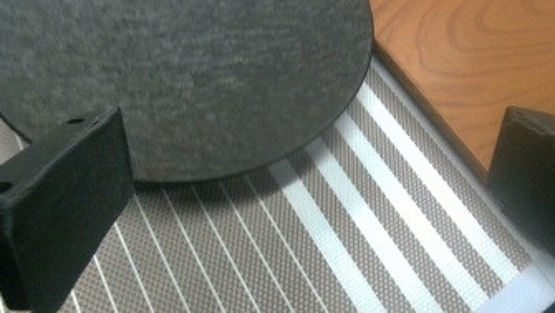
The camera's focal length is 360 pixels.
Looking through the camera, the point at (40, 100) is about 0.17 meters away.
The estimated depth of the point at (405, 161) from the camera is 0.19 meters.
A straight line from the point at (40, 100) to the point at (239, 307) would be 0.13 meters long.
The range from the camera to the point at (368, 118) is 0.20 meters.
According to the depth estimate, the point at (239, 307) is 0.16 meters from the camera.
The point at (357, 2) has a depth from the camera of 0.21 meters.
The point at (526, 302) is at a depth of 0.17 meters.
